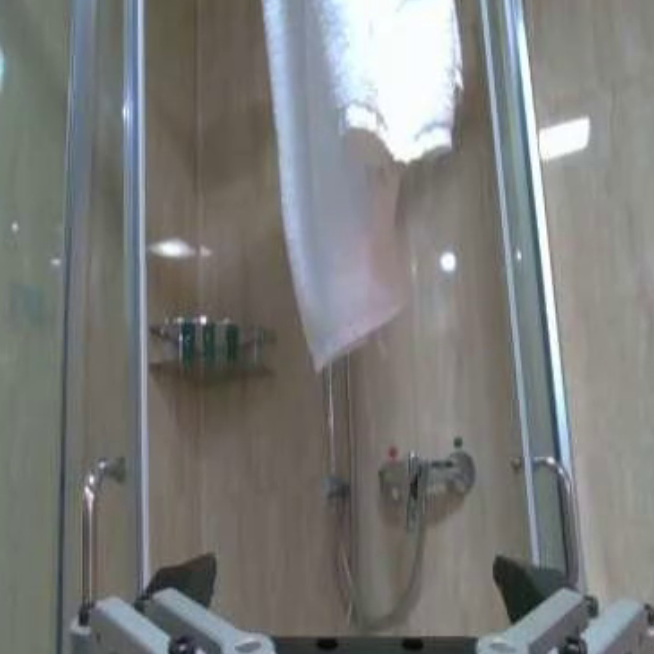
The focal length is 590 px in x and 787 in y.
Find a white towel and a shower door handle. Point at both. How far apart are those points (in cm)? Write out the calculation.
White towel: pixel (362, 34), depth ≈ 51.2 cm
Shower door handle: pixel (568, 506), depth ≈ 79.6 cm
Gap in the image plane ≈ 46.2 cm
Depth gap = 79.6 − 51.2 = 28.4 cm
Distance = √(gap in the image plane² + depth gap²) = √(46.2² + 28.4²) = 54.2 cm
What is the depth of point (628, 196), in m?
1.158
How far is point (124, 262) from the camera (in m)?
0.602
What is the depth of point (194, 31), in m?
1.579
